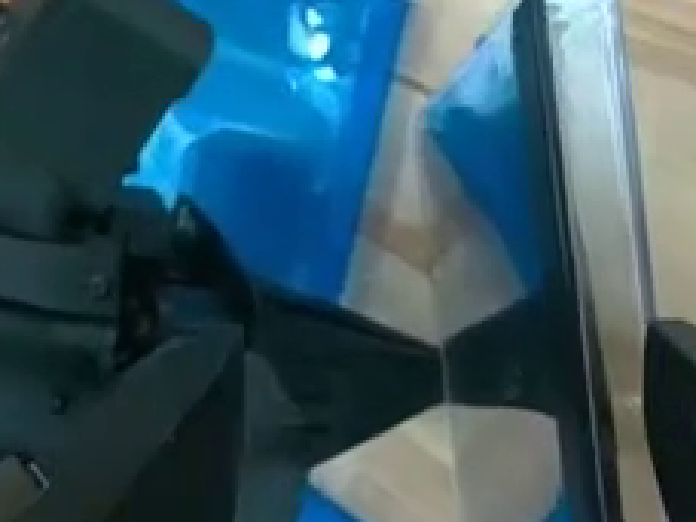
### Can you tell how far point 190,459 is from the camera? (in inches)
About 3 inches.

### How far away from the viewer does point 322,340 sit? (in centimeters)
About 19 centimeters.

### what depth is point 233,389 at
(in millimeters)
About 100 millimeters.

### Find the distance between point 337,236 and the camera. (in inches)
About 11 inches.

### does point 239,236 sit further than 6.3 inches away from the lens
Yes.

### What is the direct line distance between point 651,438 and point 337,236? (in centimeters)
About 17 centimeters.

